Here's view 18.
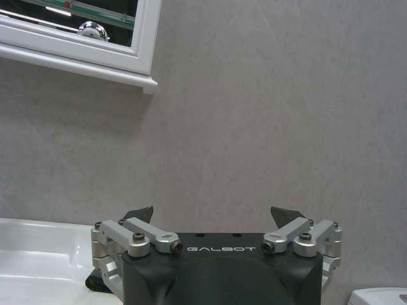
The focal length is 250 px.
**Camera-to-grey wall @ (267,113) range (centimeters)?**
70.9cm.

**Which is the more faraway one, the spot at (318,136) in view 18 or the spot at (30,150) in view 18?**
The spot at (318,136) in view 18.

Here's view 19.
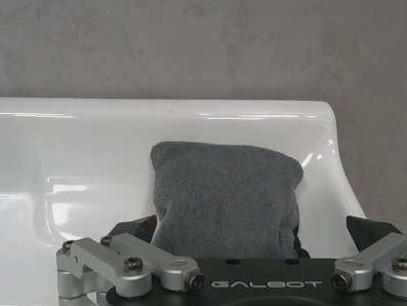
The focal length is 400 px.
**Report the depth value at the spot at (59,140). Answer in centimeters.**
28.1cm.

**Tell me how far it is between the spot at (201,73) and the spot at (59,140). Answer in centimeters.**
11.0cm.

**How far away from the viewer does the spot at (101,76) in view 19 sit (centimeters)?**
28.5cm.

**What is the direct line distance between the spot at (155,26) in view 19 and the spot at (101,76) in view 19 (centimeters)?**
5.4cm.

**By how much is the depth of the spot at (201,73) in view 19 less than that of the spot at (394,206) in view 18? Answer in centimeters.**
54.1cm.

